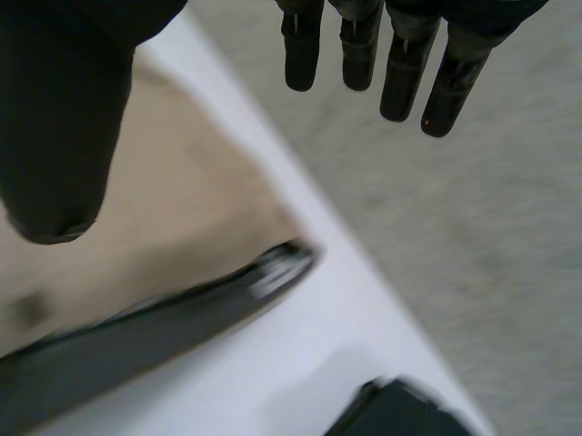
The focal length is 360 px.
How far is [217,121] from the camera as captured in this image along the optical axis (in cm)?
54.5

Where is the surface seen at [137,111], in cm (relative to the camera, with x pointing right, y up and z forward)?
(-17.7, 12.3, 42.2)

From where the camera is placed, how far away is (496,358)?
1.851ft

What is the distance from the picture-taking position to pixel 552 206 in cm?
50.2

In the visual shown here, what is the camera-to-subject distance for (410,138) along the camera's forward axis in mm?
581

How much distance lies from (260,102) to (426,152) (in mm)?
329

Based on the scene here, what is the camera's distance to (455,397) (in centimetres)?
55.9

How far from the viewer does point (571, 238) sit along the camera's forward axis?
1.628 ft

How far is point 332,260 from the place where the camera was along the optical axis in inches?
21.31

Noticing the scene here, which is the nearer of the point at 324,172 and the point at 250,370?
the point at 250,370

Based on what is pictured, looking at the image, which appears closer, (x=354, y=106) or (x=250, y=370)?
(x=250, y=370)

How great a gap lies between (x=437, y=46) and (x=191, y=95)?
0.380 metres

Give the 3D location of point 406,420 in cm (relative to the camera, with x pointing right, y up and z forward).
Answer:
(10.7, -18.7, 32.3)

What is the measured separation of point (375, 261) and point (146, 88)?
1.494 ft

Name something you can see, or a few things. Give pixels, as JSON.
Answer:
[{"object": "shorts", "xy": [163, 208]}]

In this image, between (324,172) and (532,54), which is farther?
(324,172)

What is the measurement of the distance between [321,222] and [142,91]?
328 mm

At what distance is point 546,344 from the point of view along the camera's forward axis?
1.735 ft
